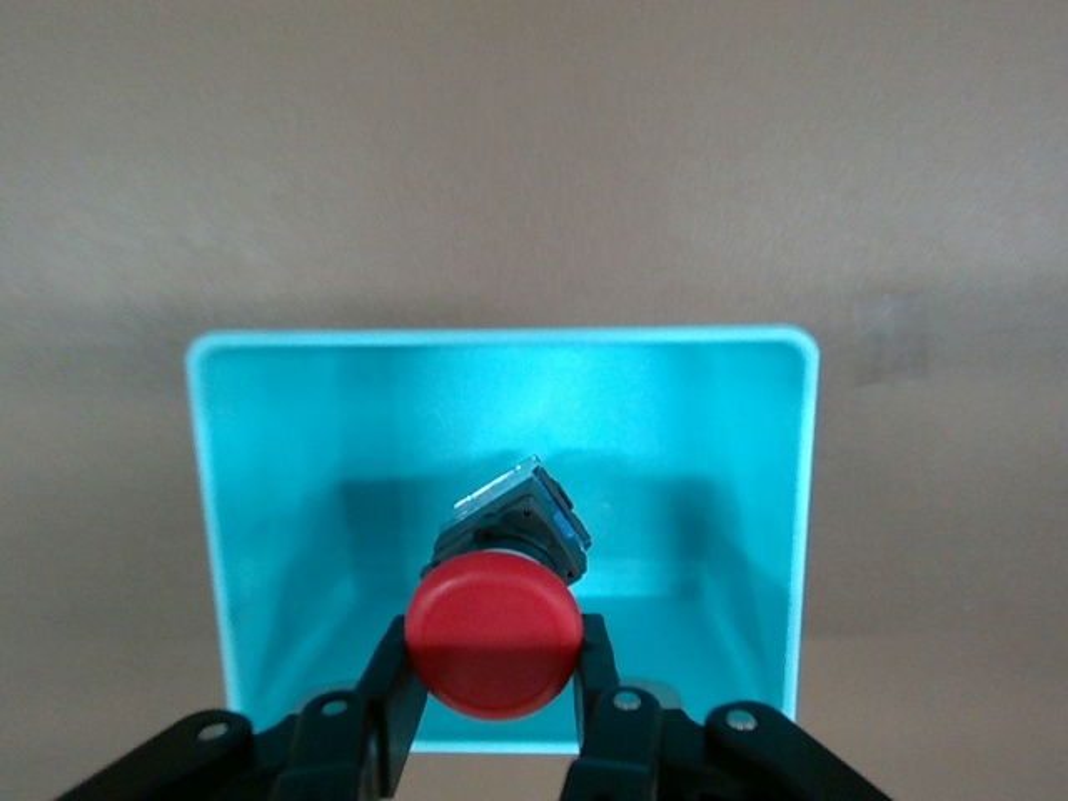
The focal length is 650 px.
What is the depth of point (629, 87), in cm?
19.8
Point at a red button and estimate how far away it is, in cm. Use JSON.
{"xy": [491, 624], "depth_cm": 13.6}
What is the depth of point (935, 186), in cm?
20.1
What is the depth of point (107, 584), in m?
0.235
